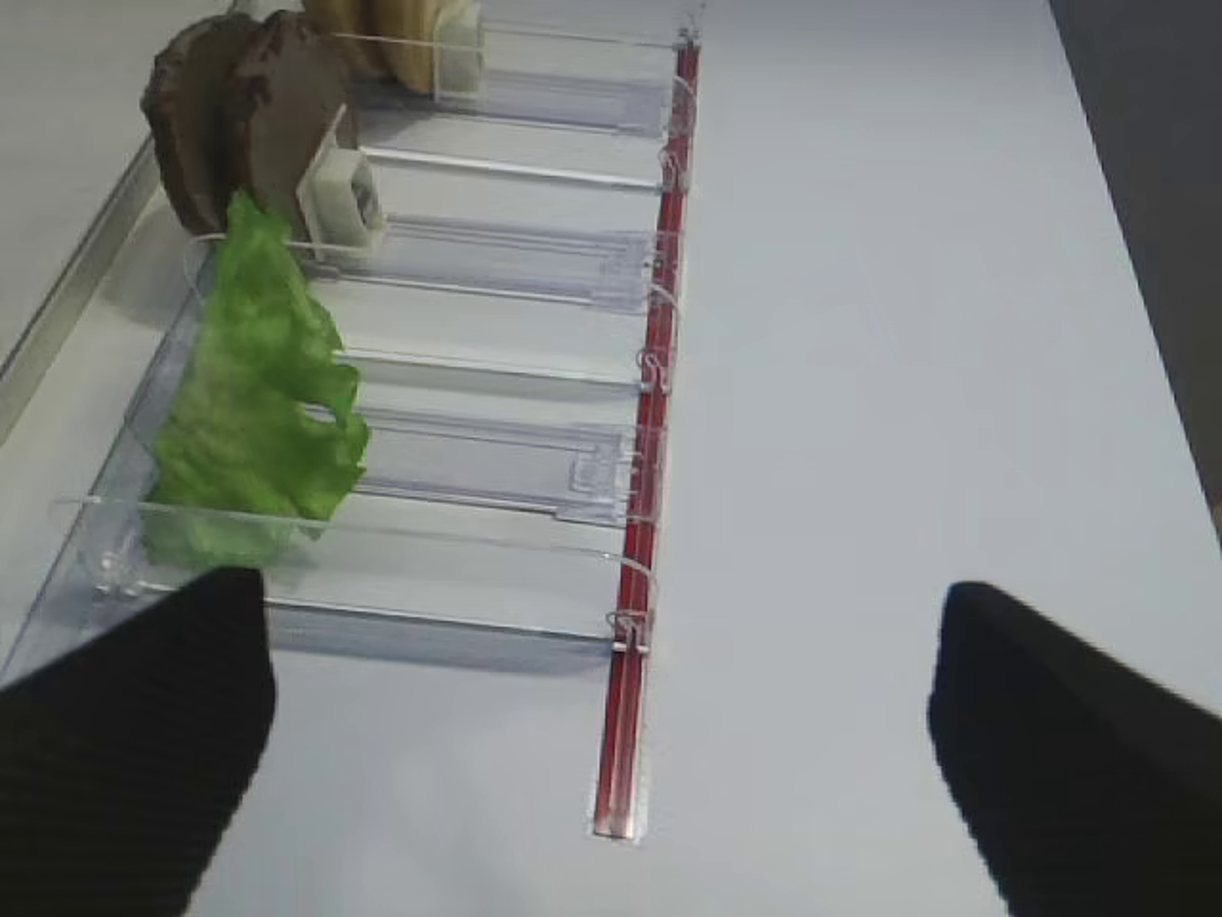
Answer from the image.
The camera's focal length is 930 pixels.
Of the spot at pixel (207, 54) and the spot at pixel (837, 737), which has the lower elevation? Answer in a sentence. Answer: Of the spot at pixel (207, 54) and the spot at pixel (837, 737), the spot at pixel (837, 737) is lower.
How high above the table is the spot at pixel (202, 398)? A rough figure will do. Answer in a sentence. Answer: The spot at pixel (202, 398) is 54 mm above the table.
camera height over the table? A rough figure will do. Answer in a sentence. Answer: The camera is 283 mm above the table.
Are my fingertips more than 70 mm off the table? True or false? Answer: True
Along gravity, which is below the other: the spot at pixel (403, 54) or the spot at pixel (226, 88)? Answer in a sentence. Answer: The one that's lower is the spot at pixel (403, 54).
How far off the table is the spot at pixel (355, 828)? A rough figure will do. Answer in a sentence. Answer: Relative to the table, the height of the spot at pixel (355, 828) is 0 mm.
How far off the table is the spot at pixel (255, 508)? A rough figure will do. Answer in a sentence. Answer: The spot at pixel (255, 508) is 30 mm above the table.
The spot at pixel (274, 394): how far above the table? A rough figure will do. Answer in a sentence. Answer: Relative to the table, the height of the spot at pixel (274, 394) is 63 mm.
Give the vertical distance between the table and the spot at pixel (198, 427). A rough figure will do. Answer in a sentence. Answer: Measured up from the table, the spot at pixel (198, 427) is at 46 mm.
